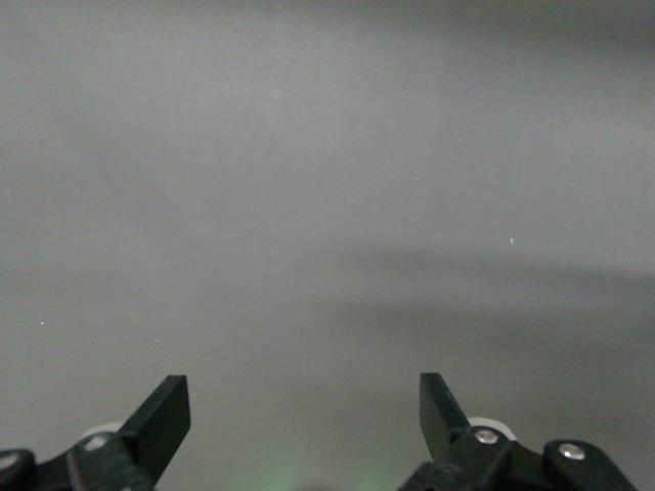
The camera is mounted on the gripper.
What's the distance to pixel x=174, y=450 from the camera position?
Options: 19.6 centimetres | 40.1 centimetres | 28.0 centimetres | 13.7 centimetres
13.7 centimetres
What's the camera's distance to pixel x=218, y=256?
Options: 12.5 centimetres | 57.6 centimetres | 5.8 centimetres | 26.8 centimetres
57.6 centimetres
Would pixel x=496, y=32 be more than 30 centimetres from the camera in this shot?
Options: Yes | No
Yes
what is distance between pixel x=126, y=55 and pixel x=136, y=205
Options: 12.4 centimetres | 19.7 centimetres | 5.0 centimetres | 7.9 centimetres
19.7 centimetres
